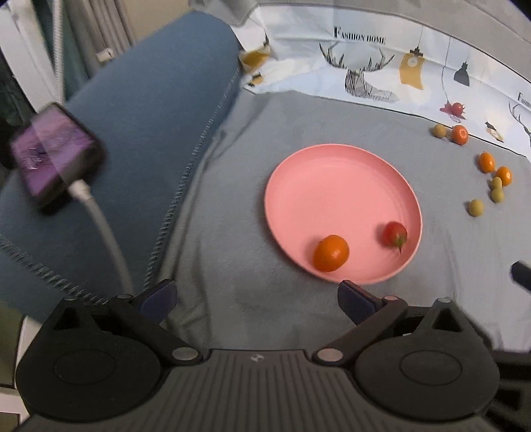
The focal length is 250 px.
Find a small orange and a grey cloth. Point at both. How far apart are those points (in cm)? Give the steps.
Small orange: pixel (331, 253), depth ≈ 24.3 cm
Grey cloth: pixel (252, 186), depth ≈ 32.3 cm
Offset across the image ≈ 11.3 cm
Depth offset = 32.3 - 24.3 = 8.0 cm
Straight-line distance = sqrt(offset across the image^2 + depth offset^2) = sqrt(11.3^2 + 8.0^2) = 13.8 cm
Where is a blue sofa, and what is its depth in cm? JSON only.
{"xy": [139, 113], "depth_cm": 22.2}
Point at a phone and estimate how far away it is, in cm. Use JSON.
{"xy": [53, 153], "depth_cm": 15.5}
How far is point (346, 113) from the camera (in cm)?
40.8
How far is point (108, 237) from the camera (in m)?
0.148
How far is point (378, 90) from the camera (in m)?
0.443
